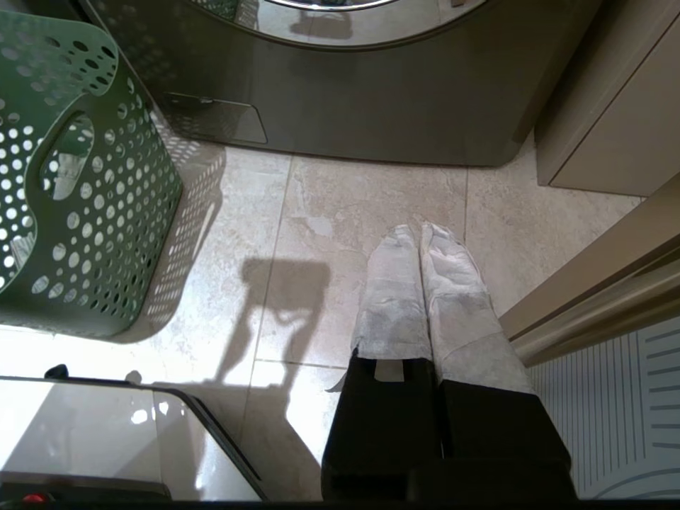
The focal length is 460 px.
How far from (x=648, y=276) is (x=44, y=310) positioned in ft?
1.90

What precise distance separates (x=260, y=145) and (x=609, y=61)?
54.5 centimetres

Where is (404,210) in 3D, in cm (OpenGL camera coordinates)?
(11.0, 7.9, -78.4)

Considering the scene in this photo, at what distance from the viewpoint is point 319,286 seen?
0.75 meters

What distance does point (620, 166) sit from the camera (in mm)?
684

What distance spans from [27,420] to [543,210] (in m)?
0.76

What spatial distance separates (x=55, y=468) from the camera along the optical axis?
46.7 centimetres

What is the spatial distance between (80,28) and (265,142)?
29.8 cm

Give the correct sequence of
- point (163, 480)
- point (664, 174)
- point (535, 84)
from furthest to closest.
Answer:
point (664, 174), point (535, 84), point (163, 480)

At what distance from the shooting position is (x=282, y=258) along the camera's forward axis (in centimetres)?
76.9

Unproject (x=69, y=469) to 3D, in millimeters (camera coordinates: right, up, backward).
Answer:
(-264, -210, -467)

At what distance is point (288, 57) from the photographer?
603 mm

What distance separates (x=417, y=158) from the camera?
774 mm

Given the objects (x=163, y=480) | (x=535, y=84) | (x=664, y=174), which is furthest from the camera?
(x=664, y=174)

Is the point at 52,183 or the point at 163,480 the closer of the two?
the point at 163,480

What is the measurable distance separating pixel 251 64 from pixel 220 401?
0.48m

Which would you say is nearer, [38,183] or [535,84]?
[38,183]

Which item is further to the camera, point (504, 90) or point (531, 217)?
point (531, 217)

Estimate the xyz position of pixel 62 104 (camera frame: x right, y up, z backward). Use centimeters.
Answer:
(-41.8, 22.8, -72.4)

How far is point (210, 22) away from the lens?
573 mm

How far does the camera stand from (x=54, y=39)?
0.61 metres

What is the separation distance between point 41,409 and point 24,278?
13.2 cm

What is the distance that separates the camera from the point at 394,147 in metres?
0.76
